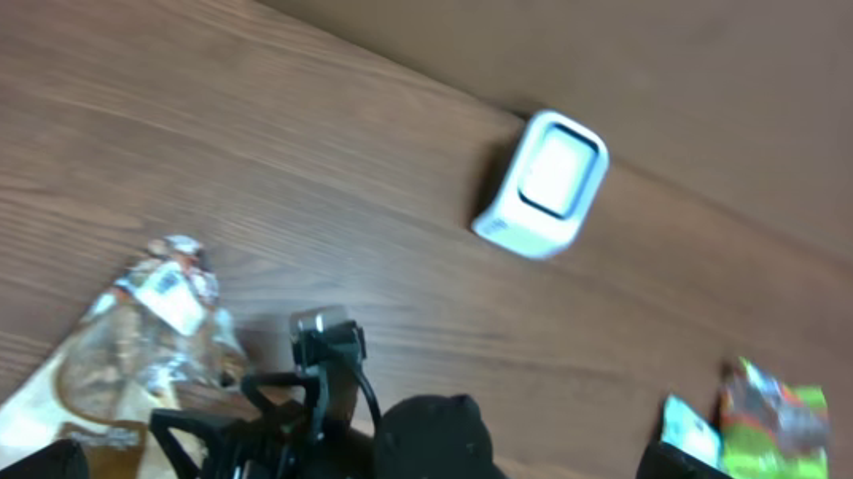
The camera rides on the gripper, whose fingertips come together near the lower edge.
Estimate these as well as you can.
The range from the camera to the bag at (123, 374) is 38.2 cm.
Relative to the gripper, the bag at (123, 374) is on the left.
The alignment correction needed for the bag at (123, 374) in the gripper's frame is 17.1 cm to the left and 15.3 cm down.
